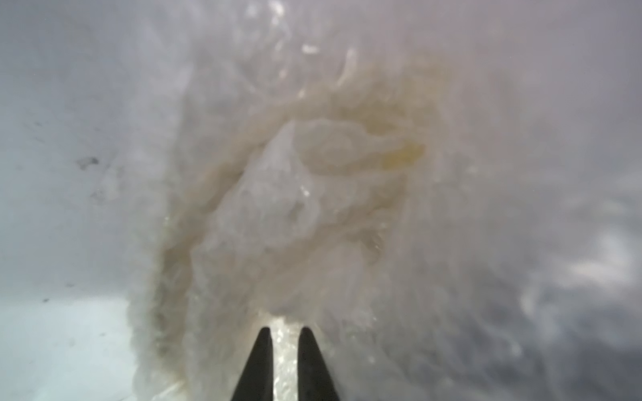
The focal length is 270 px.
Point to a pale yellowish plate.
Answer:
(368, 120)

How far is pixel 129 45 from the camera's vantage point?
0.058m

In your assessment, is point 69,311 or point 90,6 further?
point 69,311

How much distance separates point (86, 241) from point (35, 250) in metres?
0.013

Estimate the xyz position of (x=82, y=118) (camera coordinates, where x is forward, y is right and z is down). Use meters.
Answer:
(0.061, -0.060, -0.019)

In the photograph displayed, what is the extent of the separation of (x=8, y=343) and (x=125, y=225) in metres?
0.058

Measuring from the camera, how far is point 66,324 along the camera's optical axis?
0.278 ft

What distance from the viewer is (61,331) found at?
0.085m

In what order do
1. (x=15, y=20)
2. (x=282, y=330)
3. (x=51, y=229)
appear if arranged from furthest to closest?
(x=282, y=330)
(x=51, y=229)
(x=15, y=20)

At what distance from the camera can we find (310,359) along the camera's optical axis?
79mm

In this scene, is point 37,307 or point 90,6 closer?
point 90,6

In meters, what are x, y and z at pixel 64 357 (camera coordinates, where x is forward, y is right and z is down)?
(0.090, -0.094, 0.054)

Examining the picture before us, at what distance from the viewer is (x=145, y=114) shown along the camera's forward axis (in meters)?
0.065

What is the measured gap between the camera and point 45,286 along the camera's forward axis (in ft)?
0.250

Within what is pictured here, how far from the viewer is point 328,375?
0.073 meters

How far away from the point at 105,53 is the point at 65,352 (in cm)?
10.0

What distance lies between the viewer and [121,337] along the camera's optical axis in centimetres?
9.5

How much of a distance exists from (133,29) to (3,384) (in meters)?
0.125
